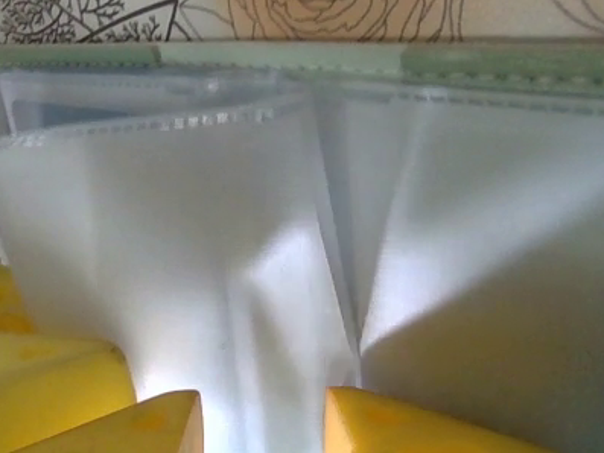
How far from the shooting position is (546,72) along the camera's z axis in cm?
6.5

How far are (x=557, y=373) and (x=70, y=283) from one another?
71 millimetres

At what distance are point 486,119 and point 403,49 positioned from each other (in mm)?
13

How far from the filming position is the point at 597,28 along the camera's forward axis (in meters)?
0.061

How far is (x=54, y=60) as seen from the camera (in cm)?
11.5

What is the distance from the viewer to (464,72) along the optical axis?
6.9cm

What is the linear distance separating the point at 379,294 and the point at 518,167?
0.092ft

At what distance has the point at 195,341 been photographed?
0.095 meters

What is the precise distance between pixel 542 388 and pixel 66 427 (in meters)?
0.066

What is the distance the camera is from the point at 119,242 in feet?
0.289

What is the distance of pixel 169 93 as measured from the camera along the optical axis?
9.3cm

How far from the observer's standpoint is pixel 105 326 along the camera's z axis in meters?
0.095

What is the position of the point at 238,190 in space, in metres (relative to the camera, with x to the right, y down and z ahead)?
(-0.009, -0.005, 0.083)

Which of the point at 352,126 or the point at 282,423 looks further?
the point at 282,423

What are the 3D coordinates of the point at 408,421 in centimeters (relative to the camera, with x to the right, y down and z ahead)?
(1.4, 2.5, 8.0)

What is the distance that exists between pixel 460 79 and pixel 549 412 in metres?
0.044

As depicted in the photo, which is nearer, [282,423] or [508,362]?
[508,362]

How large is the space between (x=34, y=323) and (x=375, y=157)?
0.064 meters

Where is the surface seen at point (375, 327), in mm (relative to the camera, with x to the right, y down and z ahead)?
(11, 15, 91)

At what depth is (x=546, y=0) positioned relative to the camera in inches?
2.46

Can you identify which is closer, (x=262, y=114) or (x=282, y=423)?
(x=262, y=114)
